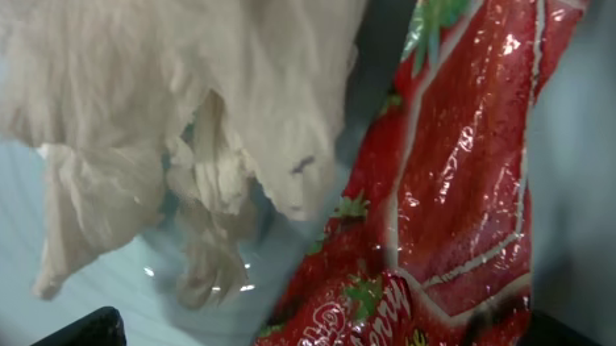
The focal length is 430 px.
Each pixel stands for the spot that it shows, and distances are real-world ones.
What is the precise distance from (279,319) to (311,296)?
1.2cm

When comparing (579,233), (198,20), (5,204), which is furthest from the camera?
(5,204)

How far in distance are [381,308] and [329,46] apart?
0.177 feet

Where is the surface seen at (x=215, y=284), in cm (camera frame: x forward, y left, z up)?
(9.6, 2.1, -2.5)

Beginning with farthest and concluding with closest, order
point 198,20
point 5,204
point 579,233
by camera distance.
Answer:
1. point 5,204
2. point 579,233
3. point 198,20

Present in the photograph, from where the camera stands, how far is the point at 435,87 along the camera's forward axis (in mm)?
69

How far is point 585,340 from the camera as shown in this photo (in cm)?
7.4

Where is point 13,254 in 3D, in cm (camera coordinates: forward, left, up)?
(10.9, 7.4, -2.1)

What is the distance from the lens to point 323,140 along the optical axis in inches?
2.51

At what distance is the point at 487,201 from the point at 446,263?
1.4 cm

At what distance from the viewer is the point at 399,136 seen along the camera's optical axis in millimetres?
74

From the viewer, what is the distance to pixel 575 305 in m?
0.08

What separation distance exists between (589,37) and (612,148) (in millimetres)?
19

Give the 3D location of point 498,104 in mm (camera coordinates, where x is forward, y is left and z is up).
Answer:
(67, -30, 11)

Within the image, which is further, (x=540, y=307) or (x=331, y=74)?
(x=540, y=307)

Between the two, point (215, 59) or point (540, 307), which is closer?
point (215, 59)

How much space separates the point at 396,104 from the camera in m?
0.07

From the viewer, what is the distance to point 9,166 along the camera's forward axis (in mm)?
99

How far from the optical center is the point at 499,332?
77 millimetres

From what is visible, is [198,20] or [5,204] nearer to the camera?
[198,20]

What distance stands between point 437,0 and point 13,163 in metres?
0.10

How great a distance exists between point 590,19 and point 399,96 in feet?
0.11

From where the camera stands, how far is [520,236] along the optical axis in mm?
72
